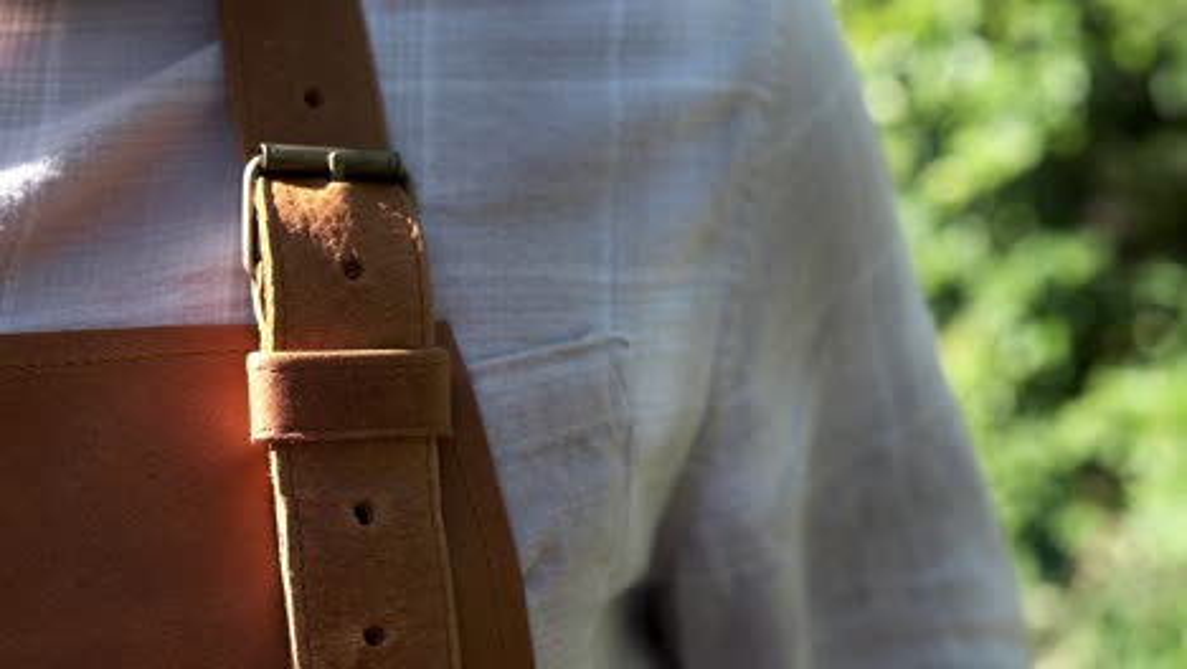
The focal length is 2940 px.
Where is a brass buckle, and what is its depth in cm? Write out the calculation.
Pixel: (313, 168)
Edge pixels: (244, 201), (396, 153)
Span in pixels = √((396 − 244)² + (201 − 153)²) = 159 px
Physical span ≈ 4.3 cm
Depth = focal length × physical span ÷ span in pixels = 2940 × 4.3 ÷ 159 = 79.5 cm
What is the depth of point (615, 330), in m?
0.860
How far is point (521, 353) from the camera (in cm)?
83.7
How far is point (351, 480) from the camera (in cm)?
77.4
